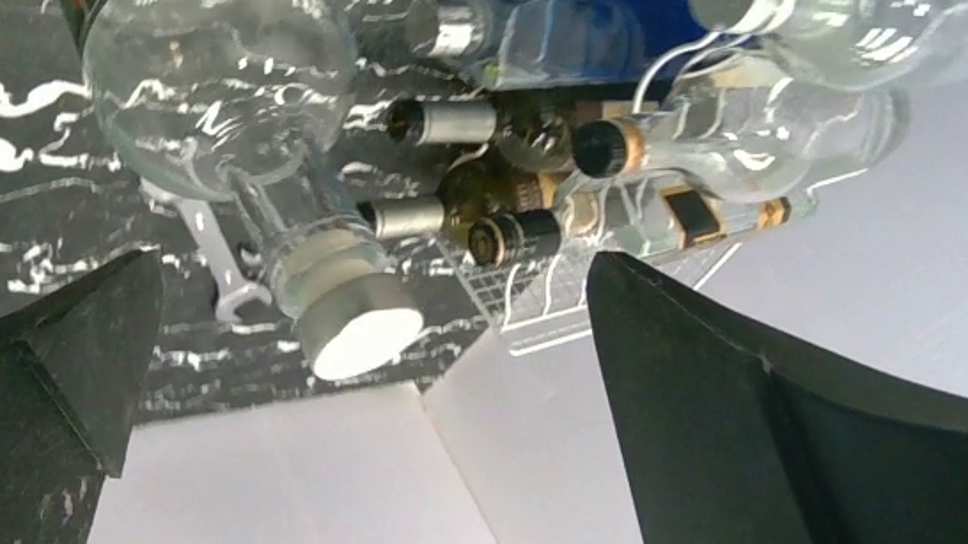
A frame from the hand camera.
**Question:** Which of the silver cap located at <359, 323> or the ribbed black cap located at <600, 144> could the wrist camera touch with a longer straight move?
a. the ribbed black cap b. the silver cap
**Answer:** a

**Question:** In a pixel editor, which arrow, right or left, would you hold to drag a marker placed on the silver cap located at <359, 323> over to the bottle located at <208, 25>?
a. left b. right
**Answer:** a

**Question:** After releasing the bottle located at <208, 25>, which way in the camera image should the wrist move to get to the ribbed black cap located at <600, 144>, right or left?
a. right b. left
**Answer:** a

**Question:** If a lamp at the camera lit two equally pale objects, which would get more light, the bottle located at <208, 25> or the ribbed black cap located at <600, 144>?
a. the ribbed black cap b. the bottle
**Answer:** b

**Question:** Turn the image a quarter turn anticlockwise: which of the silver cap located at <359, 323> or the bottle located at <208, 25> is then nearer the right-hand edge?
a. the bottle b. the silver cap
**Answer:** b

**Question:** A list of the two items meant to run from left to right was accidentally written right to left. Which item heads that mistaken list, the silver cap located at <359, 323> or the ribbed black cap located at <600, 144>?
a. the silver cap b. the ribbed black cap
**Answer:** b

